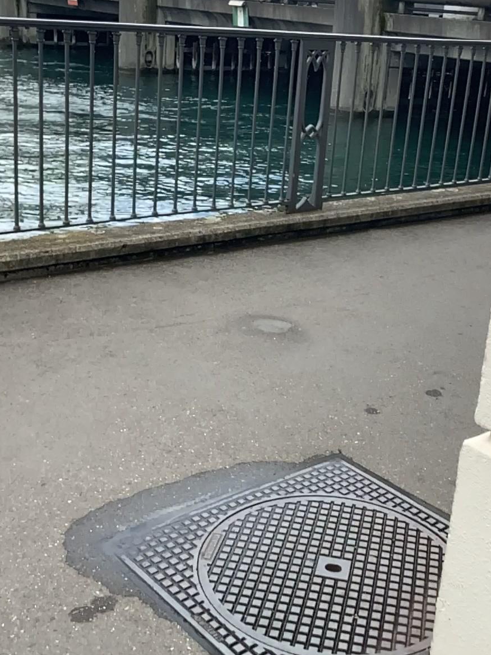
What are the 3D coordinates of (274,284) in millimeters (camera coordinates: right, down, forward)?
(138, -208, 4270)

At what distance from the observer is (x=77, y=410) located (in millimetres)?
2925

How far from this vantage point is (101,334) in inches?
139

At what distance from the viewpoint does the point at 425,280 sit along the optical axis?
4.50 meters

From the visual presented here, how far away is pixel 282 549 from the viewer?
228 cm

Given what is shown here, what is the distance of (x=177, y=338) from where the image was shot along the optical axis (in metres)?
3.55

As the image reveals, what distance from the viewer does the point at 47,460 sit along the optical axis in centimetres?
262

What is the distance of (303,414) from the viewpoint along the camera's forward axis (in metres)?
3.02

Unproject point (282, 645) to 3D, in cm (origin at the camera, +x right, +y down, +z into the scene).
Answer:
(8, 67, 193)

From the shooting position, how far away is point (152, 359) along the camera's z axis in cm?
334

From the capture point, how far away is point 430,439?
2.90m

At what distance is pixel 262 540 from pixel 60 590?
518mm

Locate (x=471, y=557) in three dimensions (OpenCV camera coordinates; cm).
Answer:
(42, 43, 168)
